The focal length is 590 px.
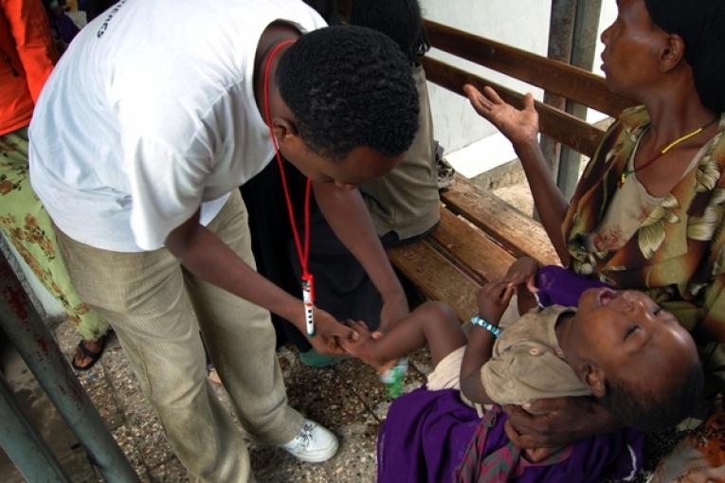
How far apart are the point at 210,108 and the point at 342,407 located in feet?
5.19

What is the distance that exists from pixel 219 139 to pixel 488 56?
155 centimetres

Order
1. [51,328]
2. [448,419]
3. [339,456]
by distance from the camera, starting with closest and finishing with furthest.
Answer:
1. [448,419]
2. [339,456]
3. [51,328]

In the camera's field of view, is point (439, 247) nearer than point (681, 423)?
No

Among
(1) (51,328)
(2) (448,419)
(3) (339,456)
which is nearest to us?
(2) (448,419)

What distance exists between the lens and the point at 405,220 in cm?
239

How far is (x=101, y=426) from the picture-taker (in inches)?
59.4

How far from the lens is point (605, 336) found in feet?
3.69

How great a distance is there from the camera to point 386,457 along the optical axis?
1.62 metres

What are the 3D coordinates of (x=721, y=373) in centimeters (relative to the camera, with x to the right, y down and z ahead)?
(73, 27, 120)

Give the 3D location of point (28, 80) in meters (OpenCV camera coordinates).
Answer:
(-1.20, -0.58, 2.11)

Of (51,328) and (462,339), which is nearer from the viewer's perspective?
(462,339)

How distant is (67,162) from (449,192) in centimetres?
174

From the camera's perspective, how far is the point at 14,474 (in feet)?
5.29

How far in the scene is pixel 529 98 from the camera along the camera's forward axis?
6.19ft

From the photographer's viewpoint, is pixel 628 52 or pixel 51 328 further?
pixel 51 328

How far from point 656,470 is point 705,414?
0.56ft

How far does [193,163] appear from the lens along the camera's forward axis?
1.17 metres

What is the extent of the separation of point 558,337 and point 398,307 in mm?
520

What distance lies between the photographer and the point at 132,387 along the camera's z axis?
2561 millimetres

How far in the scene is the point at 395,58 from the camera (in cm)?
102

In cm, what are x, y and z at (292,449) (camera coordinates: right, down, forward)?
(-26, 77, 217)

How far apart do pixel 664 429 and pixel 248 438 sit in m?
1.59
